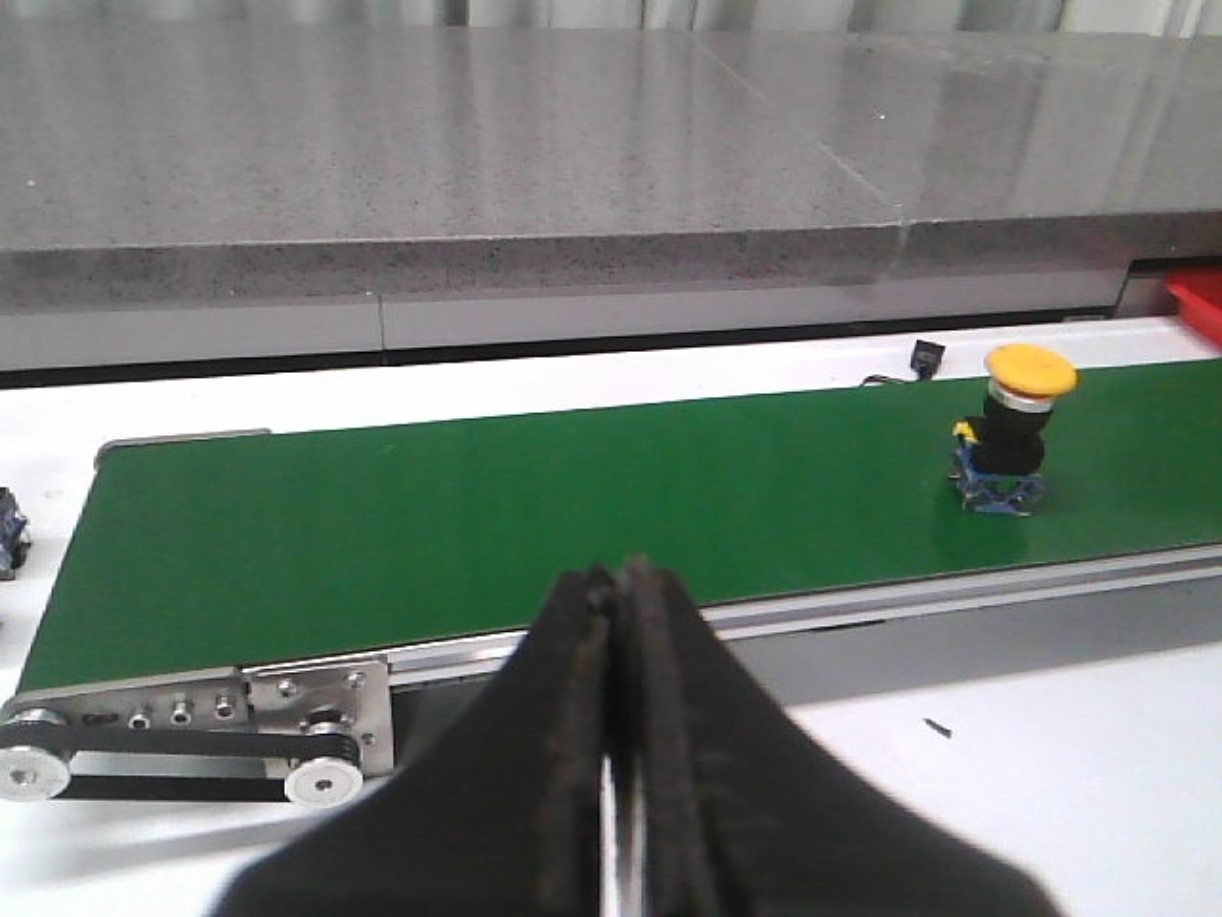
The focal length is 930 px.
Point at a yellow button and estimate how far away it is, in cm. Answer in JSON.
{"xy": [1033, 371], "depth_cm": 42.3}
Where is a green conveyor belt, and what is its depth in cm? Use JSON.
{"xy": [260, 549], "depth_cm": 39.6}
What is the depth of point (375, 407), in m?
0.61
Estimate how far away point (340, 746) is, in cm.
34.9
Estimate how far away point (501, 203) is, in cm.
66.1
